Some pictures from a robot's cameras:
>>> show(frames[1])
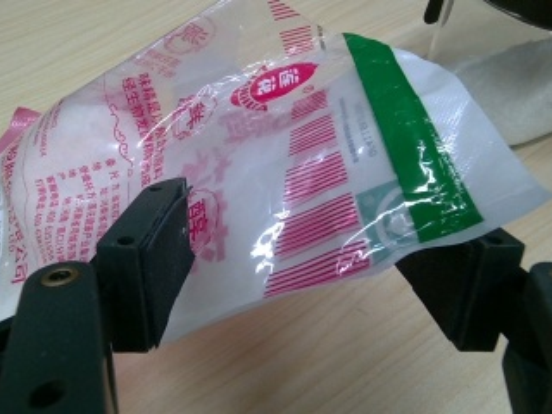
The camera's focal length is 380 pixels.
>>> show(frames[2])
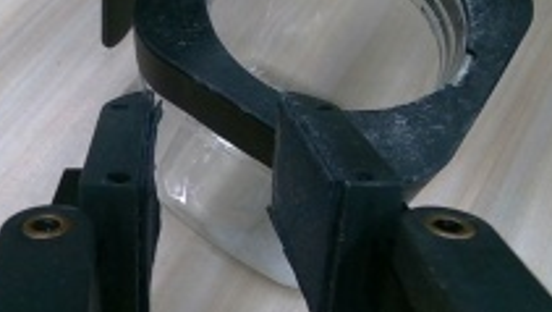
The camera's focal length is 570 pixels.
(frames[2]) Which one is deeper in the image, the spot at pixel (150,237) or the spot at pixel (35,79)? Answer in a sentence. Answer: That's the spot at pixel (35,79).
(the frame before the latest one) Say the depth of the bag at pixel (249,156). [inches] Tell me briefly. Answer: About 4.6 inches from the camera.
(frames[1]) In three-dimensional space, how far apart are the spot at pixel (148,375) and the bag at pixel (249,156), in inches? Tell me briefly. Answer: Just about 3.6 inches.
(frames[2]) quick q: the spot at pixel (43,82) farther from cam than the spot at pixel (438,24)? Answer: yes
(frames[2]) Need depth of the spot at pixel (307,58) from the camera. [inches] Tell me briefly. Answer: Depth: 8.9 inches.
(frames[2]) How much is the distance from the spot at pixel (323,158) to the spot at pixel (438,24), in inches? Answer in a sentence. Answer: It comes to 2.8 inches.
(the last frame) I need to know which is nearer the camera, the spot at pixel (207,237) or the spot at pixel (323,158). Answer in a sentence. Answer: The spot at pixel (323,158) is the nearer one.
